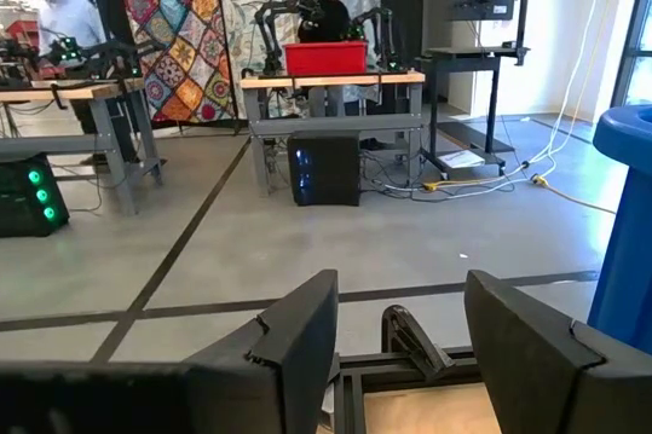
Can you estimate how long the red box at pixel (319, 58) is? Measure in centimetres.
around 51.6 centimetres
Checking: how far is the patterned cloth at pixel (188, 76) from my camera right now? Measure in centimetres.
around 454.9 centimetres
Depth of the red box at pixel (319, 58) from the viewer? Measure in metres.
around 2.562 metres
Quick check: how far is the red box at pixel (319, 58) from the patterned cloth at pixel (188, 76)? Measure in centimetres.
around 274.6 centimetres
